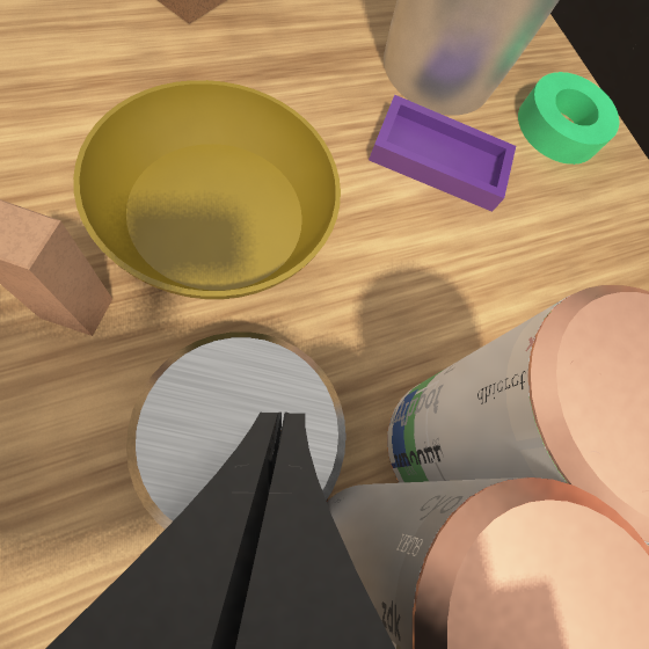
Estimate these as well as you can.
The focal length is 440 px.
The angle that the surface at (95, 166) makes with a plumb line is 21°.
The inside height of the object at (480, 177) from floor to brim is 0.3 inches.
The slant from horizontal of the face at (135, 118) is 70°.
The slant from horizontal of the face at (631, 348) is 0°.
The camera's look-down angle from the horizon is 67°.
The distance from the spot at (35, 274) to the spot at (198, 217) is 3.8 inches.
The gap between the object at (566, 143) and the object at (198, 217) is 6.3 inches.
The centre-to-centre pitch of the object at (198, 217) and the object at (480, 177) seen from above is 5.8 inches.
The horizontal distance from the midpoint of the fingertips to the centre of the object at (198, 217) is 4.8 inches.
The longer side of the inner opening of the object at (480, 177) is 2.8 inches.
